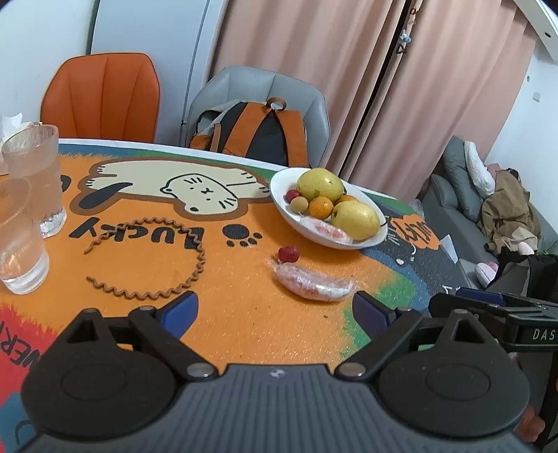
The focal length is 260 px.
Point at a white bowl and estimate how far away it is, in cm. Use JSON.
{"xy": [283, 179], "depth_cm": 43.5}
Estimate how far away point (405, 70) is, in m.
1.272
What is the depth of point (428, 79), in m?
1.317
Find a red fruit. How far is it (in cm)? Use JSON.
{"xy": [289, 253], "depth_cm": 31.7}
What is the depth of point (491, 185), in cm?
154.1
